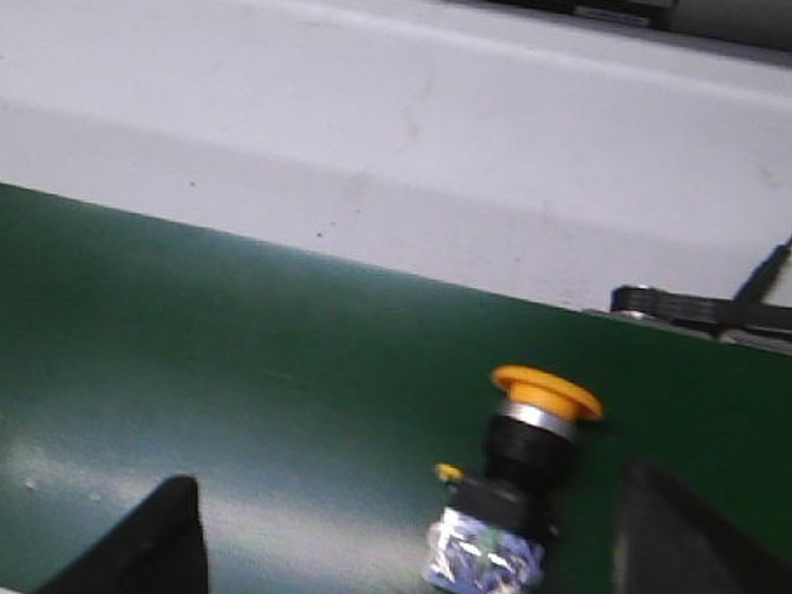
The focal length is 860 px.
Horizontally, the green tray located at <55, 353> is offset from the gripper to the left.
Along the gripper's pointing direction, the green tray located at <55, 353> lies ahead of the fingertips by 19.6 centimeters.
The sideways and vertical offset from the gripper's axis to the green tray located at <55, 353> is 13.4 centimeters to the left and 6.1 centimeters down.
